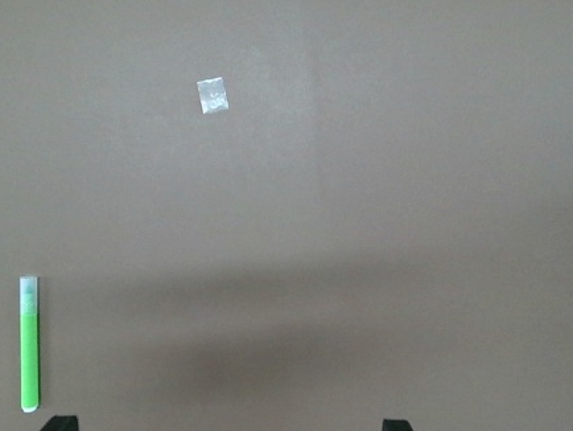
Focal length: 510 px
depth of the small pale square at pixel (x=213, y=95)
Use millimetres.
It's 467 mm away.
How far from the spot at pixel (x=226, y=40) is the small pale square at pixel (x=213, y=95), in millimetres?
Estimated: 50 mm.
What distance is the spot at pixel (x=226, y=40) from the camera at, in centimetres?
About 46.4 cm.
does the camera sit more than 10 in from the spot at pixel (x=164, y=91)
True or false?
true
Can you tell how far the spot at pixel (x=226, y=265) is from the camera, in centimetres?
The camera is 48.2 cm from the spot at pixel (x=226, y=265).
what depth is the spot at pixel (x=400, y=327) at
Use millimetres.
It's 499 mm away.
